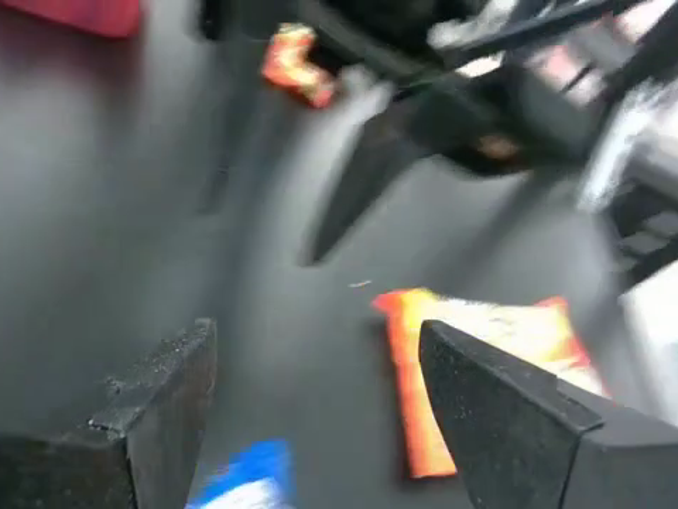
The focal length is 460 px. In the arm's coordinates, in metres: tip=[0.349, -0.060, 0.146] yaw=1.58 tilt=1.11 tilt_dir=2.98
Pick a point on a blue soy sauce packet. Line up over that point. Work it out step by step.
Blue soy sauce packet: pixel (253, 487)
Going straight down, the gripper lands at: (198, 499)
Error right in the picture ≈ 0.020 m
Error up in the picture ≈ 0.002 m
Picture right, in the arm's axes = (cos(yaw), sin(yaw)) = (cos(1.58), sin(1.58)) = (-0.009, 1.000)
Picture up, in the arm's axes = (-sin(yaw), cos(yaw)) = (-1.000, -0.009)
Move = error right · picture right + error up · picture up = 0.020 · (-0.009, 1.000) + 0.002 · (-1.000, -0.009) = (-0.002, 0.020) m
Goal = tip + move = (0.349, -0.060) + (-0.002, 0.020) = (0.347, -0.040) m
Distance to move = √((-0.002)² + 0.020²) = 0.02010 m
Lined up already (within 0.02 m)? 0.02010 ≥ 0.02, so no
